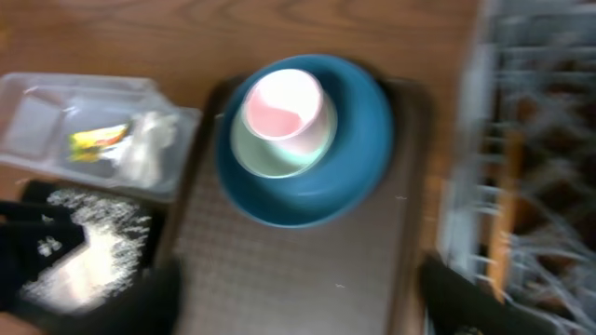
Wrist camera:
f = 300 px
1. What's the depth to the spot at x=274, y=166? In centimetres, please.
around 35.7 centimetres
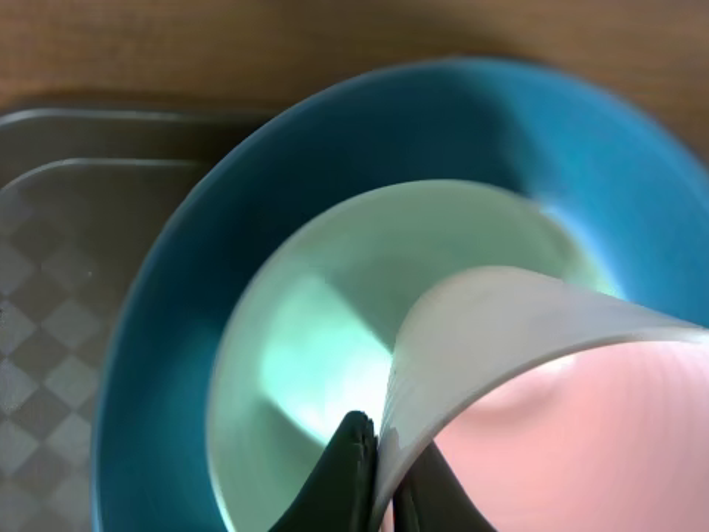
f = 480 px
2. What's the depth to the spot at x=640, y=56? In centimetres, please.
around 20.5 centimetres
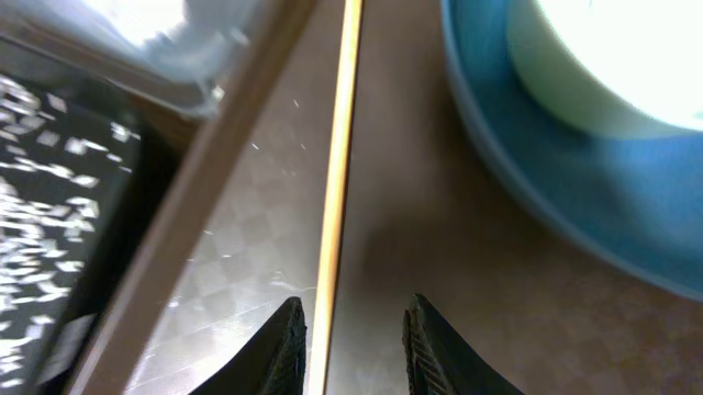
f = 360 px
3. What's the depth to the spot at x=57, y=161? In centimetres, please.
around 16.1 centimetres
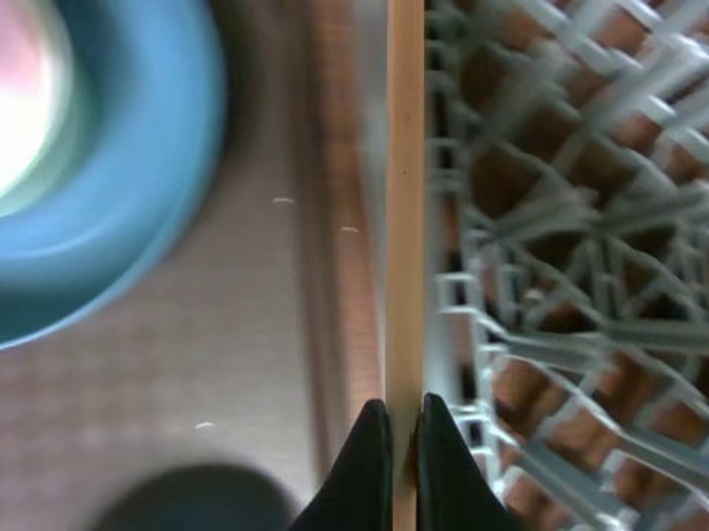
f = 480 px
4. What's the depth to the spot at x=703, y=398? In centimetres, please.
around 22.6 centimetres
